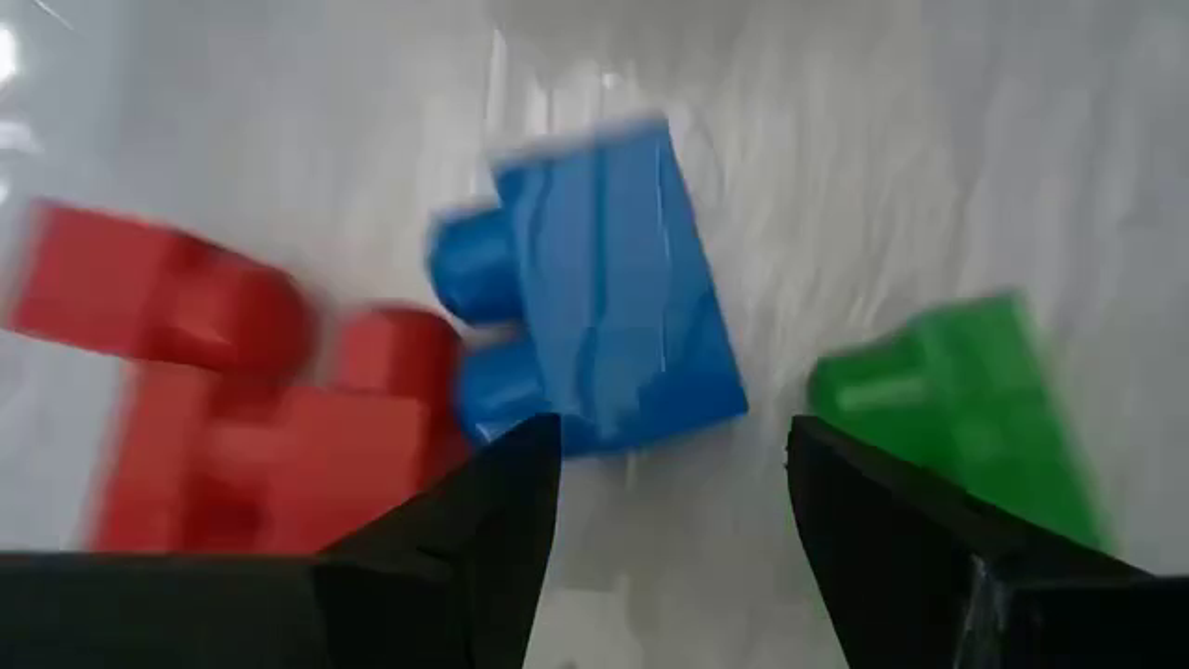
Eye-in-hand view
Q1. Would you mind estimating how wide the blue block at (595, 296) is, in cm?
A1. I'd estimate 5.3cm.

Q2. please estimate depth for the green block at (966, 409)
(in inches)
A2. Its depth is about 4.4in.

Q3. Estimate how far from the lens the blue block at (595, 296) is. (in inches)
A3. 4.7in or so.

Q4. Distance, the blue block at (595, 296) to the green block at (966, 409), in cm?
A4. ~7.3cm

